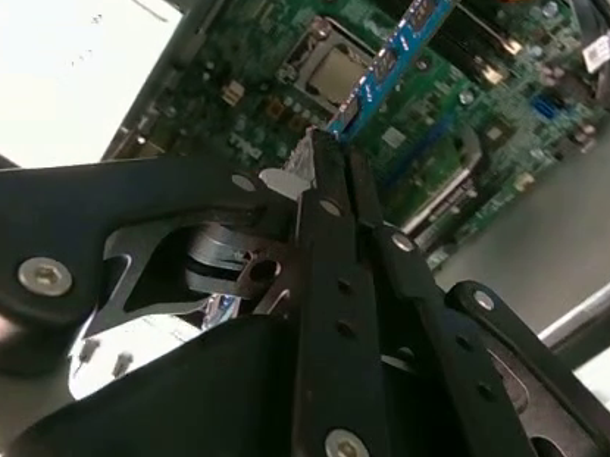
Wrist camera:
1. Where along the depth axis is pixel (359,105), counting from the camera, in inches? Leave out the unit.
6.7
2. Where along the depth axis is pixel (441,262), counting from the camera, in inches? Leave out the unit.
18.6
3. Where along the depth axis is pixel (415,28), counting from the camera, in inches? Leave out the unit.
6.3
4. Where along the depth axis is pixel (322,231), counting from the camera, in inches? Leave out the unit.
4.4
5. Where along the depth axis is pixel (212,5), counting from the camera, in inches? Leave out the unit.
14.6
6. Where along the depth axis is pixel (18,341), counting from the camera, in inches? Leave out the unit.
2.7
